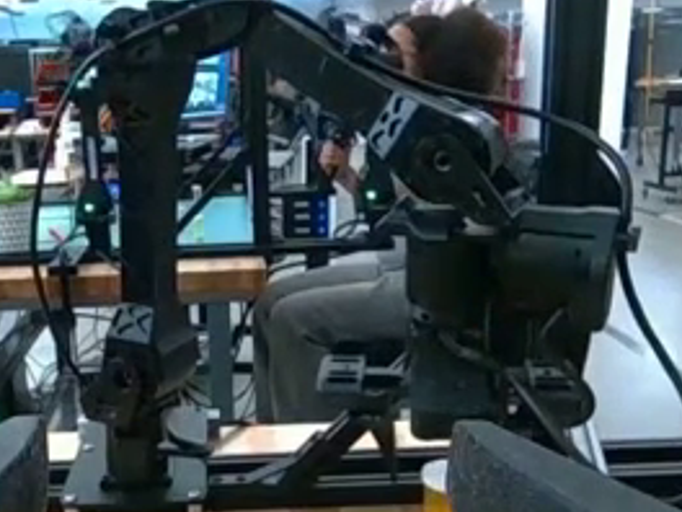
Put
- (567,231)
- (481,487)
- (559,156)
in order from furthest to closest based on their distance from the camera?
(559,156) > (567,231) > (481,487)

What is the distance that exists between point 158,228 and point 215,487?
0.772ft

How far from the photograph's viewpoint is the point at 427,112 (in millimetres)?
552

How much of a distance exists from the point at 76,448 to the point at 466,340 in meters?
0.433

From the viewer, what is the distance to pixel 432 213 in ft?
1.869

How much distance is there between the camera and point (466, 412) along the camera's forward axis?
0.595 m

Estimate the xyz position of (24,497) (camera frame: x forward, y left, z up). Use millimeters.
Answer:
(86, 35, -27)

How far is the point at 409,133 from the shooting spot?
557mm

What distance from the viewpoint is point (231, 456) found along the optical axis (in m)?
0.770

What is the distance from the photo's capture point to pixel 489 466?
0.098 m

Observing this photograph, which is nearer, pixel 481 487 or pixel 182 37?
pixel 481 487

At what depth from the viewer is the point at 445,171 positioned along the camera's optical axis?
1.830 ft

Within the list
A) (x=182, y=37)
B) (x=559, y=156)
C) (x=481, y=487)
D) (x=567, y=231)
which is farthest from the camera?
(x=559, y=156)

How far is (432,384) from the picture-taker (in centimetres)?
60.1

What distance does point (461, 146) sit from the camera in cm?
55.1

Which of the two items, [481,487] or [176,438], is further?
[176,438]

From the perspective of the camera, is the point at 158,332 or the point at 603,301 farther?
the point at 158,332

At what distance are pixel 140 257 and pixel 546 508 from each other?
0.620 metres

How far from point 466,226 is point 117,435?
0.353 metres

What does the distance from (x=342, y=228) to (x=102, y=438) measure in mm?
1403

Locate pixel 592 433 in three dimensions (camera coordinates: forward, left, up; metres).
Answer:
(0.723, -0.202, -0.146)

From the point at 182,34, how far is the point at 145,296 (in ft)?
0.695

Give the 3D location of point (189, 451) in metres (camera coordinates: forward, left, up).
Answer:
(0.741, 0.138, -0.177)
